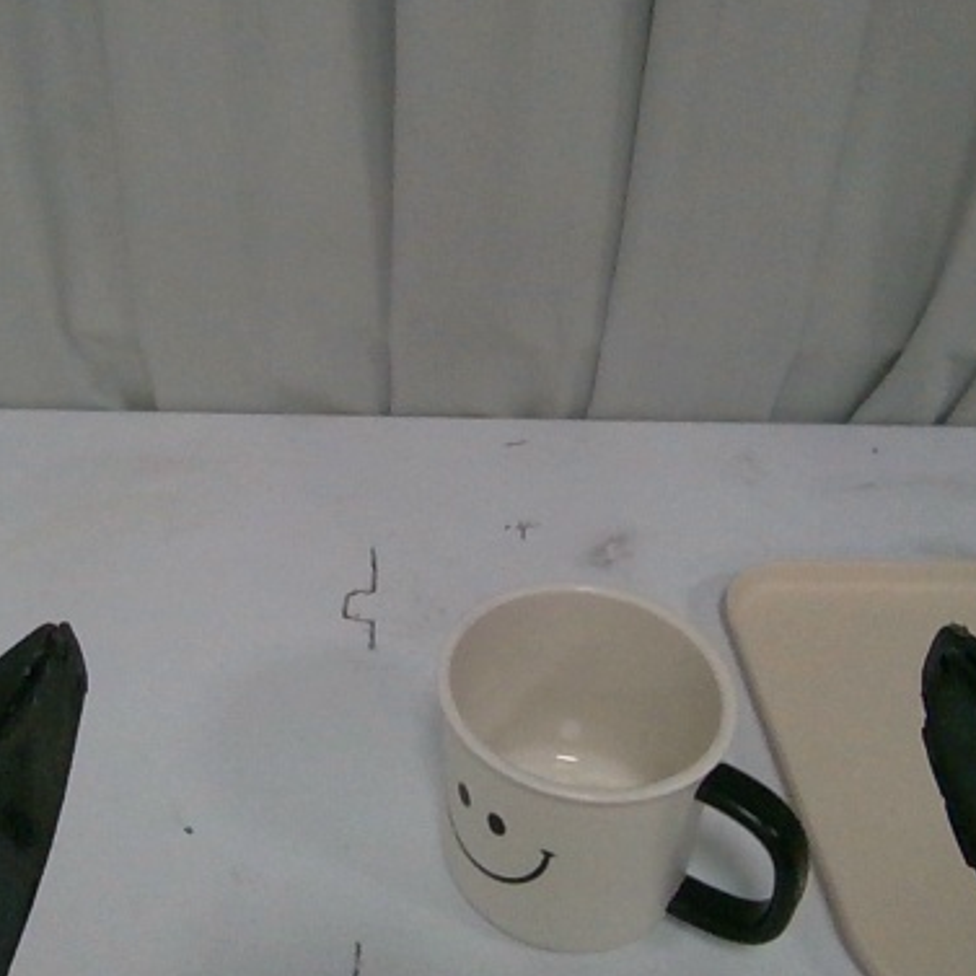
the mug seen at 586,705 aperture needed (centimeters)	8.9
